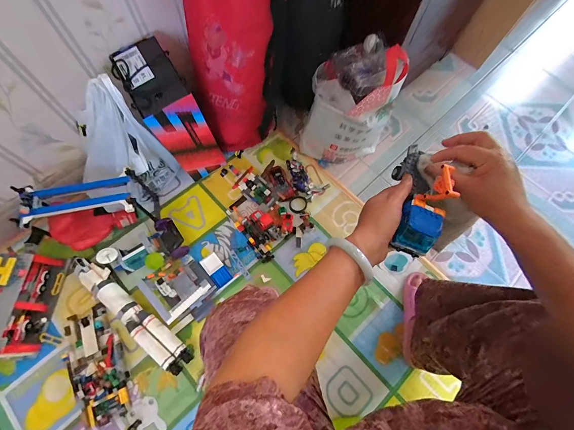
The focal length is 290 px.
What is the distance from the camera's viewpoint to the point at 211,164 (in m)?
0.909

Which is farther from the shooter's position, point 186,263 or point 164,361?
point 186,263

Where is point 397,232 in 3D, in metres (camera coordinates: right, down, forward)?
(0.147, 0.023, 0.384)

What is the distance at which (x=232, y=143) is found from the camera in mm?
896

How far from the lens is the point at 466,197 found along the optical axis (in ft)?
1.267

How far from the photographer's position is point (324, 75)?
83.3 cm

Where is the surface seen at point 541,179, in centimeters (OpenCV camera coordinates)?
(82.7, -11.6, 93.7)

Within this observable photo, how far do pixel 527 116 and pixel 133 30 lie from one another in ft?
4.324

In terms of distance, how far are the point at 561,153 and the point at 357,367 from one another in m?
1.004

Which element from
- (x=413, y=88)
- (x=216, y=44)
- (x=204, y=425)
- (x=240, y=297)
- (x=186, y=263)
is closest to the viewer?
(x=204, y=425)

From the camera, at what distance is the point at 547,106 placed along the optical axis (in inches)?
41.08

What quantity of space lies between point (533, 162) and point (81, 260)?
1423mm

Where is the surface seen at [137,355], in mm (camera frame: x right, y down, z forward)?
(-381, 359, 735)

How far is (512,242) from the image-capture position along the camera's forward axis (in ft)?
1.203

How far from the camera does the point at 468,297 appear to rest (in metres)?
0.573

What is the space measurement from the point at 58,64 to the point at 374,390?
3.452ft

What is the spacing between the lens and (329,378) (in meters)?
0.737

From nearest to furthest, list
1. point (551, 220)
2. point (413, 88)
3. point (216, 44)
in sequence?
point (216, 44) < point (551, 220) < point (413, 88)

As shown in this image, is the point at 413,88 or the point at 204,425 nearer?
the point at 204,425

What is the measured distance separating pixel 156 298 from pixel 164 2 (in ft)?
2.325

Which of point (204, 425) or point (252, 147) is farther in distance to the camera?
point (252, 147)

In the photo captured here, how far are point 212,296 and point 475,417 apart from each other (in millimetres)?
620

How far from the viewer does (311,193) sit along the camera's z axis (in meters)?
0.912
